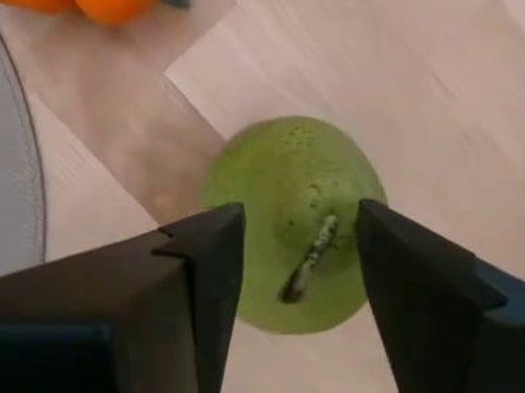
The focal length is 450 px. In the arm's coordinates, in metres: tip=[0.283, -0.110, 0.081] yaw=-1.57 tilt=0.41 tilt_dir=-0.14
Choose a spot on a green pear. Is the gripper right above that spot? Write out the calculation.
Green pear: at (290, 224)
Spot straight below the gripper: (298, 223)
Error right in the picture ≈ -0.002 m
Error up in the picture ≈ 0.000 m
Picture right, in the arm's axes = (cos(yaw), sin(yaw)) = (cos(-1.57), sin(-1.57)) = (0.001, -1.000)
Picture up, in the arm's axes = (-sin(yaw), cos(yaw)) = (1.000, 0.001)
Move = error right · picture right + error up · picture up = -0.002 · (0.001, -1.000) + 0.000 · (1.000, 0.001) = (0.000, 0.002) m
Target = tip + move = (0.283, -0.110) + (0.000, 0.002) = (0.283, -0.108) m
Distance to move = √(0.000² + 0.002²) = 0.002 m
Lined up (within 0.02 m)? 0.002 < 0.02, so yes
